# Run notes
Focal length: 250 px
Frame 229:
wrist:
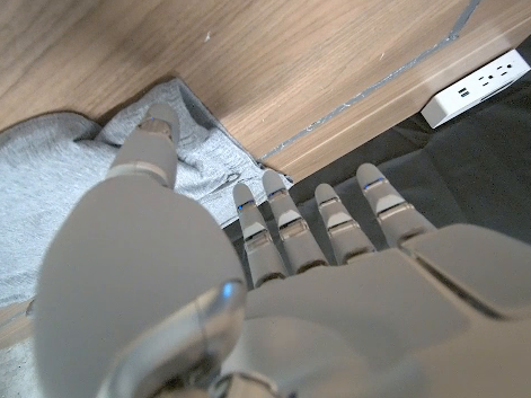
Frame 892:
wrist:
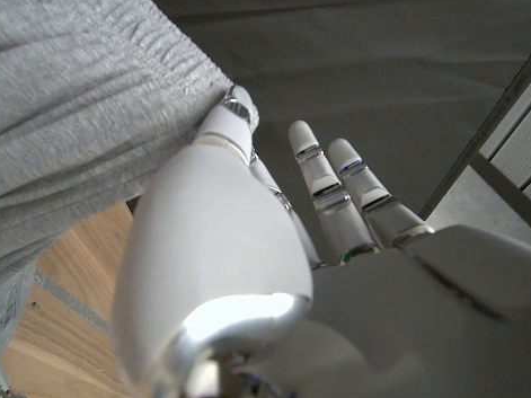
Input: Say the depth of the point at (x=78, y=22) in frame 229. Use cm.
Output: Somewhere near 11.3cm.
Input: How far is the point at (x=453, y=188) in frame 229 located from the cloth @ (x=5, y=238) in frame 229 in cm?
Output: About 69.8cm apart.
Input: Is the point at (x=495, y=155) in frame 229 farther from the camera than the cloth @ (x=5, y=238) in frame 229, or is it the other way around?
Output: the point at (x=495, y=155) in frame 229
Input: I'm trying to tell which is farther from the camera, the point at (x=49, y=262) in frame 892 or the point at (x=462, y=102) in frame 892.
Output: I think the point at (x=462, y=102) in frame 892.
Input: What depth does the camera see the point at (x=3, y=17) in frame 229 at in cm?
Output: Maybe 9.7cm.
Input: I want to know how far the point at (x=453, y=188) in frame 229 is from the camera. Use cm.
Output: It's 53.8cm away.
